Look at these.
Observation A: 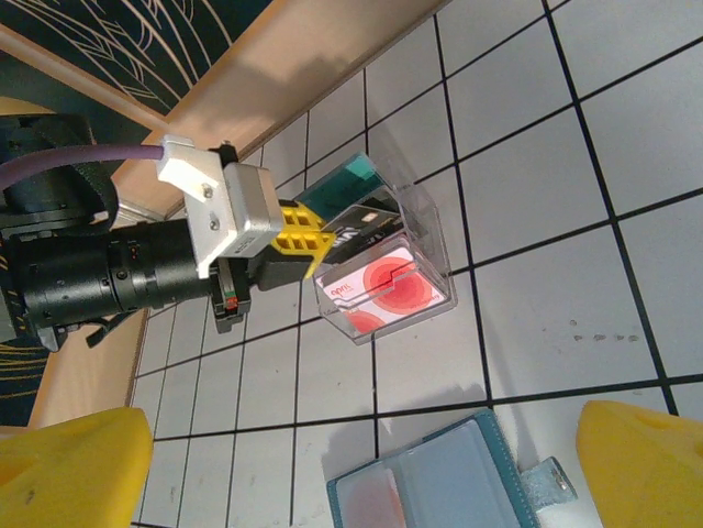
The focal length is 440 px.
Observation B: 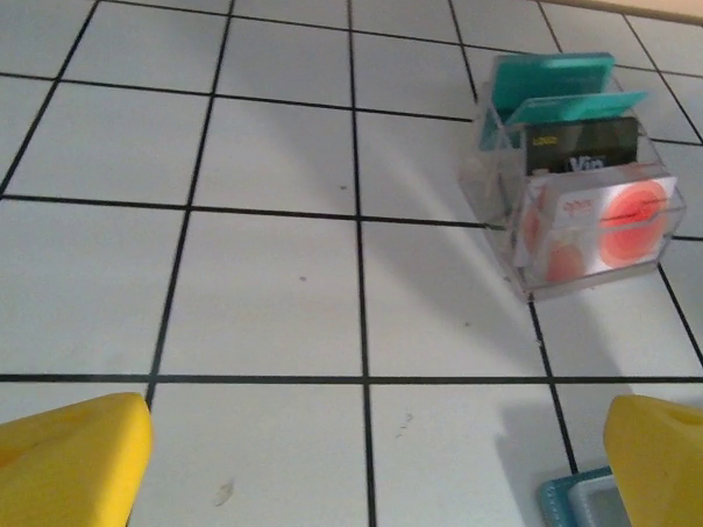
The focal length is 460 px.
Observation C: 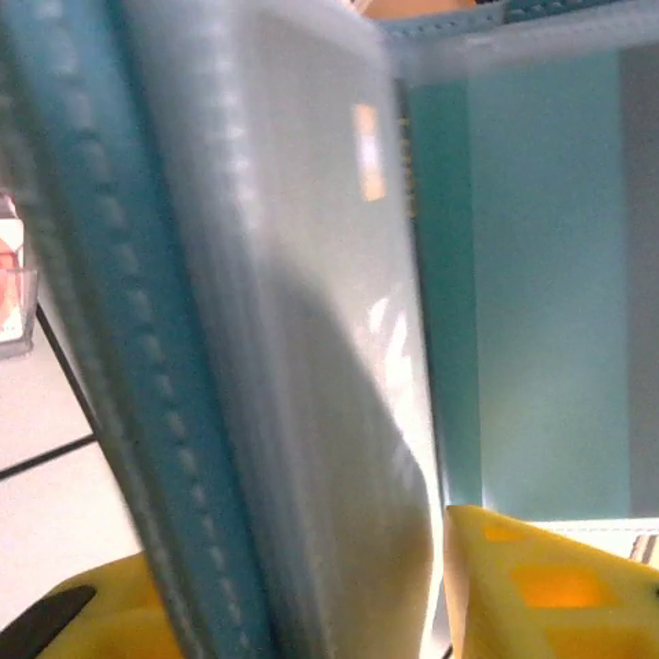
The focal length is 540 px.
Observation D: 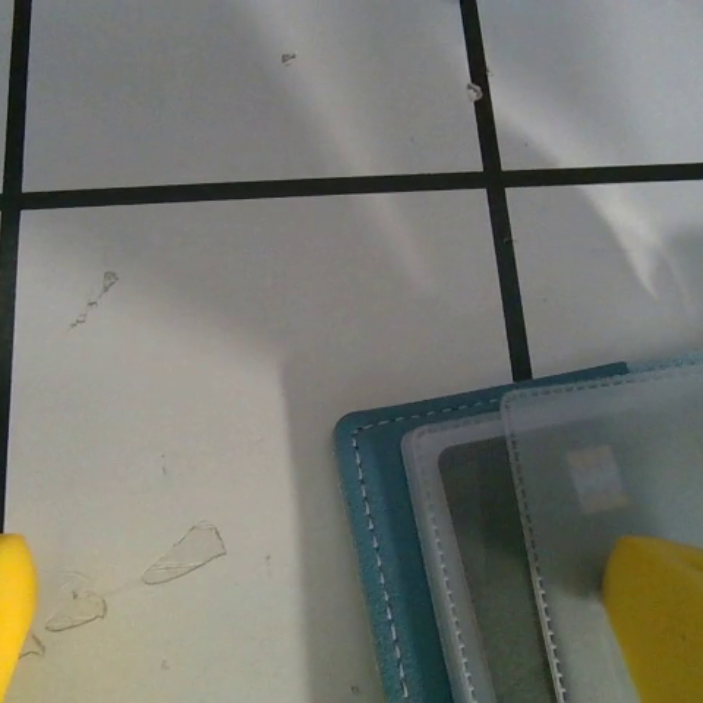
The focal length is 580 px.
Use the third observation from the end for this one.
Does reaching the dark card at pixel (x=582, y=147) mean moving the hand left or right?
I'd say right.

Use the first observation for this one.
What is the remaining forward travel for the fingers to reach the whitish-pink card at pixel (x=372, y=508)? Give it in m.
0.136 m in the pointing direction.

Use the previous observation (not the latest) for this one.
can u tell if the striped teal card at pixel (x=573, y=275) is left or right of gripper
Right, judging by the image.

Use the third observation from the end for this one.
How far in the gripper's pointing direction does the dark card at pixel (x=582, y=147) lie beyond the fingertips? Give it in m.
I'd say 0.206 m.

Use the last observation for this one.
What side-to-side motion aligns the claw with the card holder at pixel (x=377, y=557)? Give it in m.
Roughly 0.010 m to the right.

